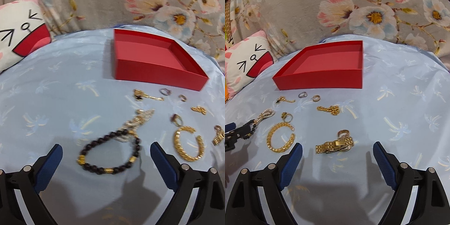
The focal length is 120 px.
The camera sees the spot at pixel (84, 178) at a depth of 10.8 cm.
The camera sees the empty red box at pixel (154, 64) at a depth of 19.3 cm.
The camera sees the spot at pixel (74, 106) at a depth of 17.1 cm.
The camera sees the spot at pixel (187, 71) at a depth of 19.7 cm.
The camera sees the spot at pixel (68, 83) at a depth of 20.7 cm.
The camera sees the spot at pixel (171, 191) at a depth of 10.0 cm.
